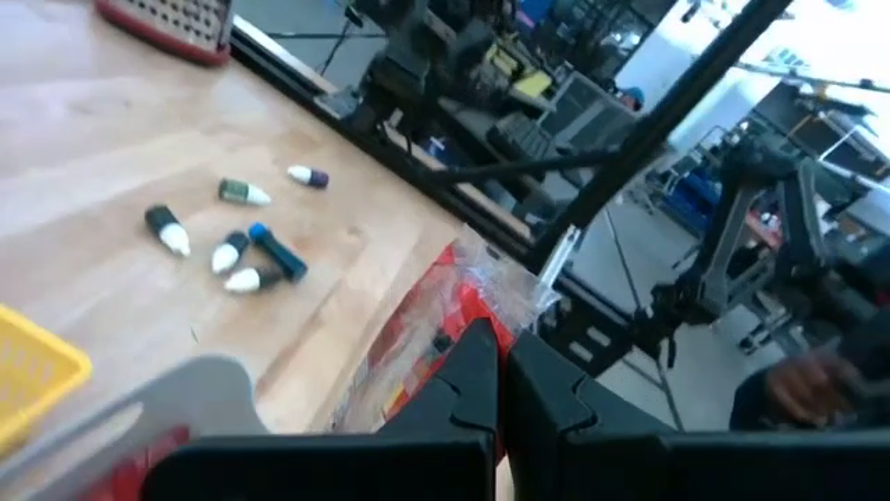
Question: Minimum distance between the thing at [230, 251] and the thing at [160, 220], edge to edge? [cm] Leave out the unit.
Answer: 1.7

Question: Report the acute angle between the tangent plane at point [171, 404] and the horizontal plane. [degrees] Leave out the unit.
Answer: 73

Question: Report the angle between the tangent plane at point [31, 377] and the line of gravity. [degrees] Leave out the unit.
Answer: 31

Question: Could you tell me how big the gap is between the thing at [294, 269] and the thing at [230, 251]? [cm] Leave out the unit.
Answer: 1.1

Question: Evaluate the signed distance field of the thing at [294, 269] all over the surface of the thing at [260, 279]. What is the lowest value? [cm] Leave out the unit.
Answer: 1.6

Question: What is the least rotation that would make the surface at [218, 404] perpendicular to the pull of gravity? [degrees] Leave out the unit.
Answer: 72

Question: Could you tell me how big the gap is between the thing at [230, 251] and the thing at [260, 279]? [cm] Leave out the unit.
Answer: 1.0

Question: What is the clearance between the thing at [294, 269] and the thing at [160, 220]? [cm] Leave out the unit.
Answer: 5.7

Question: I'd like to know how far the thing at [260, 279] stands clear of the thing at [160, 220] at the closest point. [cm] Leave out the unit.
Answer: 3.7

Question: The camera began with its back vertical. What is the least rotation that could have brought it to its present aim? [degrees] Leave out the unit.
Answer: 28

